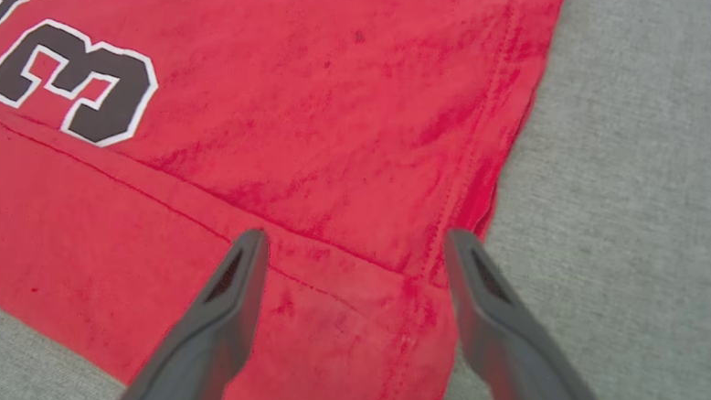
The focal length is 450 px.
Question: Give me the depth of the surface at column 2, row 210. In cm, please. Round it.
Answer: Approx. 17 cm.

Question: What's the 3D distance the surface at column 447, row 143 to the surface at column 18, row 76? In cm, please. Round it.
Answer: Approx. 19 cm.

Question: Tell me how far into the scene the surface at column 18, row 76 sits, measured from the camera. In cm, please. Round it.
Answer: Approx. 20 cm.

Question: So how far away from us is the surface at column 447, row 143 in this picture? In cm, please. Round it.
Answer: Approx. 17 cm.

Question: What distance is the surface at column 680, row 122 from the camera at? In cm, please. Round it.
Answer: Approx. 17 cm.

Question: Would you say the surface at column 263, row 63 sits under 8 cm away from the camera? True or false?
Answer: False.

